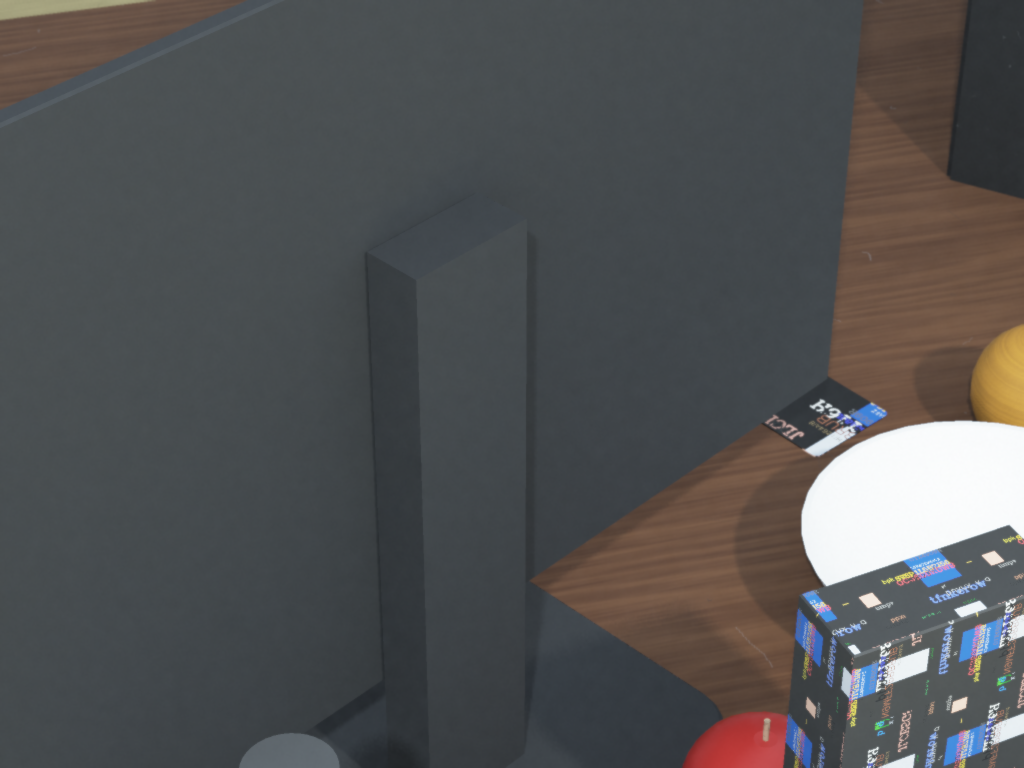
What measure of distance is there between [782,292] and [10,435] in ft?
1.383

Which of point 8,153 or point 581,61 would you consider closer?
point 8,153

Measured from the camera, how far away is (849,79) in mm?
1061

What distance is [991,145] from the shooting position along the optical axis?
1.411 meters

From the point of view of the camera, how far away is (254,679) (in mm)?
935

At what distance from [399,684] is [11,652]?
0.204m

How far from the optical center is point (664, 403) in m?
1.064

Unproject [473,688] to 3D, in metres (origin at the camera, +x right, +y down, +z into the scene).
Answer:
(-0.016, 0.123, 1.000)

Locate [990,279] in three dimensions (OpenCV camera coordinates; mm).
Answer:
(261, -57, 1355)

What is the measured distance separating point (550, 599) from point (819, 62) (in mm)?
274

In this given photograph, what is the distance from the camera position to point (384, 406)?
908mm

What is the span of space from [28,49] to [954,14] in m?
0.591

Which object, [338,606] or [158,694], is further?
[338,606]

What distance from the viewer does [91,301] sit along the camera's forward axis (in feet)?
2.579

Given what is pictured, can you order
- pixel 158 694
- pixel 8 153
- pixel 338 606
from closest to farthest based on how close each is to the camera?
pixel 8 153 < pixel 158 694 < pixel 338 606

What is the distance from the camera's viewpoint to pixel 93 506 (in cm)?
82.8

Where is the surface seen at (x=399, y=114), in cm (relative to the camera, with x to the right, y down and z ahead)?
(-3.9, -9.3, 85.6)

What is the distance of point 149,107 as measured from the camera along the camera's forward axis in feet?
2.520

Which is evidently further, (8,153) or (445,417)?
(445,417)

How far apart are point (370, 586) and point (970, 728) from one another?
0.770 ft

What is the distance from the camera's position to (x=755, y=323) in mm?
1091

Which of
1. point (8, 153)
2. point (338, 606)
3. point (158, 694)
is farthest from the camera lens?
point (338, 606)

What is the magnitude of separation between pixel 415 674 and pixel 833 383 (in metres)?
0.380
